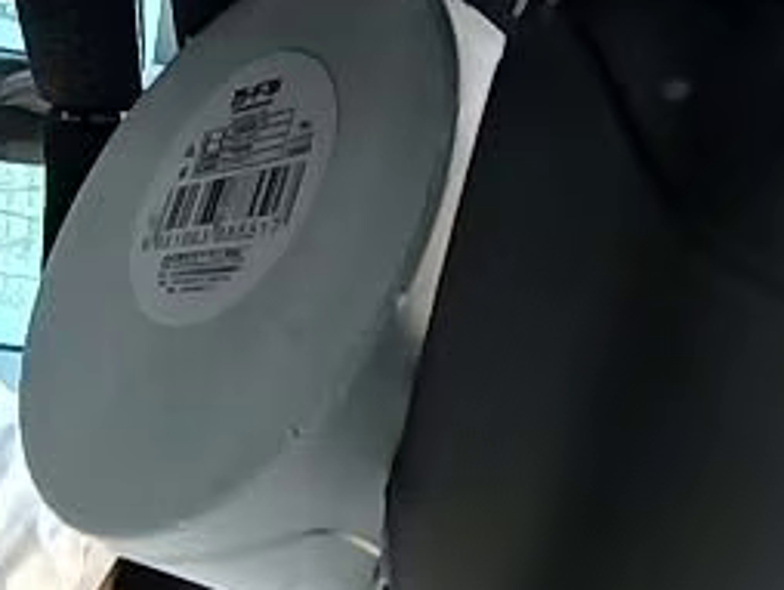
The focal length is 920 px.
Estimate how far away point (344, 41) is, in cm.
9.3
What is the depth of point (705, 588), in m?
0.05
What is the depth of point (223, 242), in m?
0.09
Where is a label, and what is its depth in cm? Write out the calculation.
Pixel: (229, 199)
Opposite edges: (160, 323), (308, 56)
Apparent size = √((308 - 160)² + (323 - 56)²) = 305 px
Actual size ≈ 3.2 cm
Distance = focal length · actual size / apparent size = 920 · 3.2 / 305 = 9.7 cm
